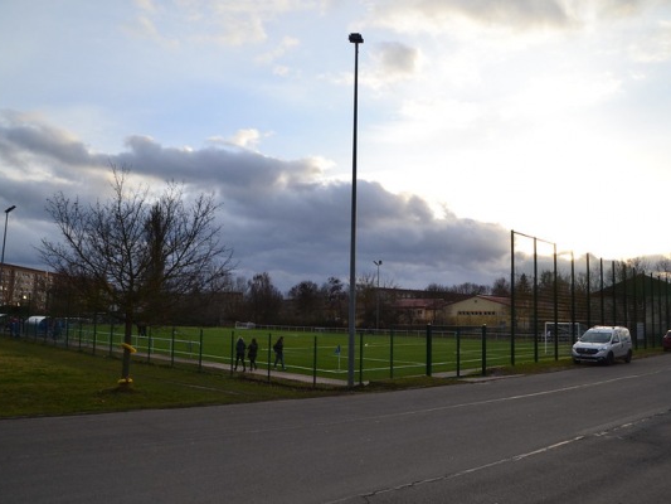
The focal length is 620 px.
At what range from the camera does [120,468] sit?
8075 mm

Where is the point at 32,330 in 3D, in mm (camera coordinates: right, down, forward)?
(-26093, 6769, 53624)

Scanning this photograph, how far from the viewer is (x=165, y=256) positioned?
56.8ft

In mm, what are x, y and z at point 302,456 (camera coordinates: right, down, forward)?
(-468, 2925, 8886)

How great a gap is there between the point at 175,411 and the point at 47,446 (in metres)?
4.77

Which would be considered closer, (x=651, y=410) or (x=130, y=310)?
(x=651, y=410)

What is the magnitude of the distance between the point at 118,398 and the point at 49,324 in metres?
35.7

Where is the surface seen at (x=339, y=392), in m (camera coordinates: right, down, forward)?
(0.12, 4.35, 19.27)

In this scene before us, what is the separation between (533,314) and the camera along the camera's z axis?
32957 millimetres

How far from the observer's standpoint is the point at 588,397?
54.9 ft

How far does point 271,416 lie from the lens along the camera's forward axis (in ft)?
43.8

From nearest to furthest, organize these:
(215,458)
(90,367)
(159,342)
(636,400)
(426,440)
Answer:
(215,458)
(426,440)
(636,400)
(90,367)
(159,342)

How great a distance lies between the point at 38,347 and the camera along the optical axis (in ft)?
130

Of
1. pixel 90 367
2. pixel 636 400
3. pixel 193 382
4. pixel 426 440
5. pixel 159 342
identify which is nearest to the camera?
pixel 426 440

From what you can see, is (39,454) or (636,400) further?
(636,400)

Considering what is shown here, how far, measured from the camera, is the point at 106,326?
229 ft

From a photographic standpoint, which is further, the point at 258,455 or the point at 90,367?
the point at 90,367

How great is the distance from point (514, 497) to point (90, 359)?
28275 mm

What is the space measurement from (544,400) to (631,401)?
211cm

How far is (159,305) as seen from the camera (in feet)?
56.5

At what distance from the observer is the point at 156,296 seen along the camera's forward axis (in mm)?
17082

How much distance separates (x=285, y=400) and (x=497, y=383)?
345 inches

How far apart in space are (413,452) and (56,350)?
108 feet
